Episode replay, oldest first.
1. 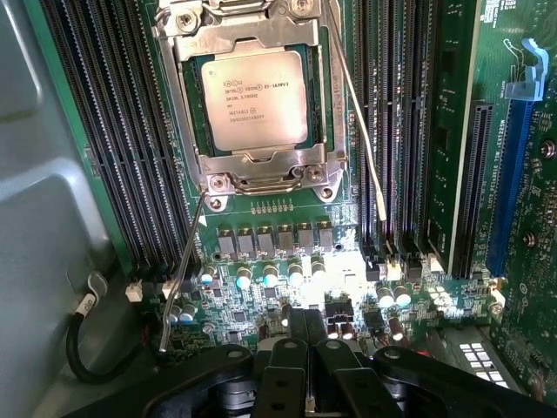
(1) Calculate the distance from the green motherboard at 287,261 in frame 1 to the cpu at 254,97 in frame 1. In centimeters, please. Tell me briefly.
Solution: 8.9 centimeters or so.
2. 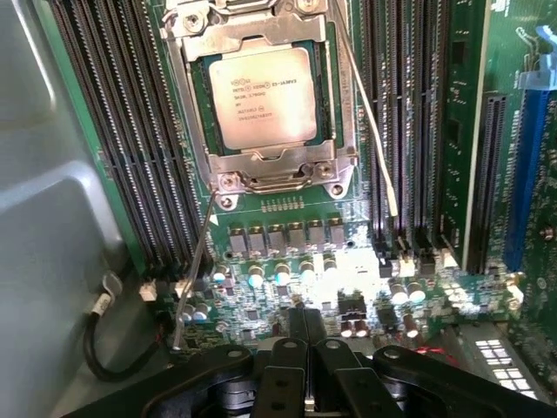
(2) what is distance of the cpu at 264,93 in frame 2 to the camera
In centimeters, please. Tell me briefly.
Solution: About 14.6 centimeters.
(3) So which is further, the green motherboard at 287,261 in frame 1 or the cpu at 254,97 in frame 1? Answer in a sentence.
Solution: It's the green motherboard.
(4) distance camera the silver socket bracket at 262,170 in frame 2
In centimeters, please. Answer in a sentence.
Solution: I'd estimate 16.2 centimeters.
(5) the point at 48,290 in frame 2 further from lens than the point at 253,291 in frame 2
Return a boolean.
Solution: False
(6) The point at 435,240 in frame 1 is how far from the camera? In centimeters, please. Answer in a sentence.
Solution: It's roughly 16.3 centimeters from the lens.
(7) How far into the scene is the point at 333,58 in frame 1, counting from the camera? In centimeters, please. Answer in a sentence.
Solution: Its depth is about 14.4 centimeters.
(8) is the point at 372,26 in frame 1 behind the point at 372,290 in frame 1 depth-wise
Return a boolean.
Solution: False
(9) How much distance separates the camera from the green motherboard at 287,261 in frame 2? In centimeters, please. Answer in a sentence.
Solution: The depth is 19.2 centimeters.
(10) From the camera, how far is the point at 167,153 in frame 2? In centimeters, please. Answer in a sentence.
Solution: Its depth is about 16.5 centimeters.
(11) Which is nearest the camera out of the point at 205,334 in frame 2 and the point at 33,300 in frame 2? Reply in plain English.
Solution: The point at 33,300 in frame 2, by the look of it.
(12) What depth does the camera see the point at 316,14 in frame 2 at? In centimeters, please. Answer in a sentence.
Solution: It's 13.4 centimeters away.
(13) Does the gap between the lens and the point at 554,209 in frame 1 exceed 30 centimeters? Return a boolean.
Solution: False
